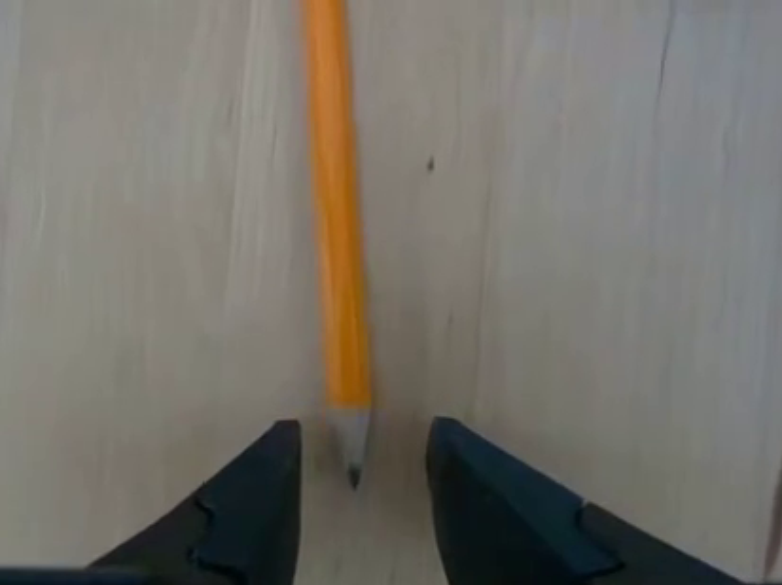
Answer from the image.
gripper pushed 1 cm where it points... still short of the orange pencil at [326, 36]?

yes

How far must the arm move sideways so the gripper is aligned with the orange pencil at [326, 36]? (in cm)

0.6 cm left

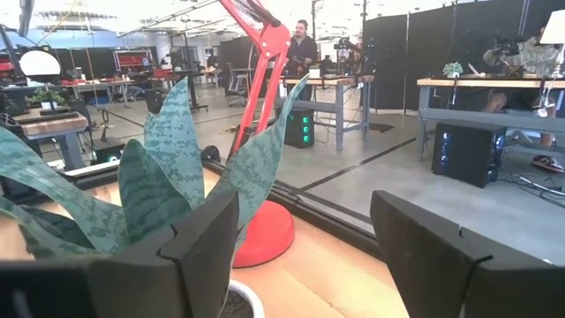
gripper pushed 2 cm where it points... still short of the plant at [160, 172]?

yes

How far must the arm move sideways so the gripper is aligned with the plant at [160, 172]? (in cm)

7.2 cm left

